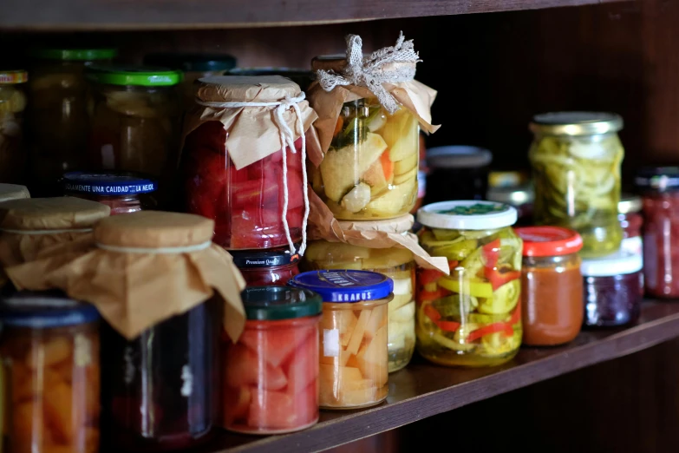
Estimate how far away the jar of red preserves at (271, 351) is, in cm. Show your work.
Edges: (274, 286), (269, 434)
True size ≈ 10.6 cm
Apparent size = √((274 - 269)² + (434 - 286)²) = 148 px
Focal length ≈ 1500 px
Distance = focal length × true size / apparent size = 1500 × 10.6 / 148 = 107.4 cm
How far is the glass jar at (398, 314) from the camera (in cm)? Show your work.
Edges: (310, 241), (411, 359)
True size ≈ 12.5 cm
Apparent size = √((411 - 310)² + (359 - 241)²) = 155 px
Distance = focal length × true size / apparent size = 1500 × 12.5 / 155 = 121.0 cm
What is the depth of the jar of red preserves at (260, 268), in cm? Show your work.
Edges: (234, 262), (299, 257)
True size ≈ 5.0 cm
Apparent size = √((299 - 234)² + (262 - 257)²) = 65 px
Distance = focal length × true size / apparent size = 1500 × 5.0 / 65 = 115.4 cm
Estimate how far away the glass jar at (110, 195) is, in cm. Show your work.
Edges: (61, 185), (156, 191)
True size ≈ 7.3 cm
Apparent size = √((156 - 61)² + (191 - 185)²) = 95 px
Distance = focal length × true size / apparent size = 1500 × 7.3 / 95 = 115.3 cm
